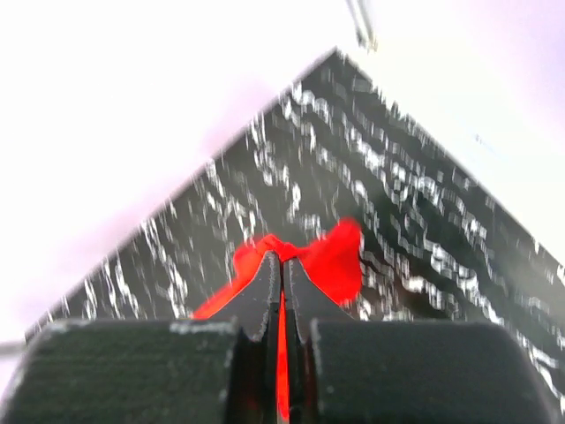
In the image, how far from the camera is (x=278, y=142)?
2.378 feet

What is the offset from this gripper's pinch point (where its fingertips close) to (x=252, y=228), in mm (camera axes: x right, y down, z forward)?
(-68, 6, 558)

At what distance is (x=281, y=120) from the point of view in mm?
734

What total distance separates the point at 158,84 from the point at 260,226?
317mm

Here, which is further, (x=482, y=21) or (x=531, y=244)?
(x=531, y=244)

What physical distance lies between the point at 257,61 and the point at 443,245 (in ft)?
1.516

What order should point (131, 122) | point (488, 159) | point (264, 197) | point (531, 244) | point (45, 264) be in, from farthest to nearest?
point (45, 264) → point (264, 197) → point (131, 122) → point (488, 159) → point (531, 244)

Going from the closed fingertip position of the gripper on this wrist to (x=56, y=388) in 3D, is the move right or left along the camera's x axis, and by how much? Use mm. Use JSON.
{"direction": "left", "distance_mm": 19}

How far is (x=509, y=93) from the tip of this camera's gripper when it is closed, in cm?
42.2

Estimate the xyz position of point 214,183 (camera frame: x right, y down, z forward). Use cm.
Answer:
(-16.1, -7.3, 77.5)

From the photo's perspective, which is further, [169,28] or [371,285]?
[371,285]

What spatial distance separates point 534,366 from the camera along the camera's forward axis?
0.467 m

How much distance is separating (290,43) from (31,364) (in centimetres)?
70.6

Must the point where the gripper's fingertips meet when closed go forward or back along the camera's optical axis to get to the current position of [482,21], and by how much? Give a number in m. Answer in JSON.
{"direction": "forward", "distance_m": 0.225}

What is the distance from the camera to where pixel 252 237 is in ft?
2.305

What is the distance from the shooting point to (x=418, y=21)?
1.613 feet

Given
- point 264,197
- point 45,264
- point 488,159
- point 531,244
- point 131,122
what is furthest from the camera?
point 45,264

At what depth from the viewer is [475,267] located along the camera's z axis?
0.522 metres

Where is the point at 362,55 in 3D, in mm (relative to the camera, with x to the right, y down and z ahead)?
(154, -324, 695)

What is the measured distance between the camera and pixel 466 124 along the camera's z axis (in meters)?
0.572

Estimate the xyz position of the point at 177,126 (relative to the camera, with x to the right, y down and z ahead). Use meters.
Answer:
(-0.209, -0.172, 0.665)

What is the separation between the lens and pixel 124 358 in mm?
32

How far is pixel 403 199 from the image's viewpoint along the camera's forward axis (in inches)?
23.26

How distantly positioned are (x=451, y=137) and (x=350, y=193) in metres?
0.192

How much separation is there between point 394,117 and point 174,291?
1.892ft

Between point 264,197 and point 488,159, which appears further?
point 264,197

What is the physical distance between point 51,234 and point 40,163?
200mm
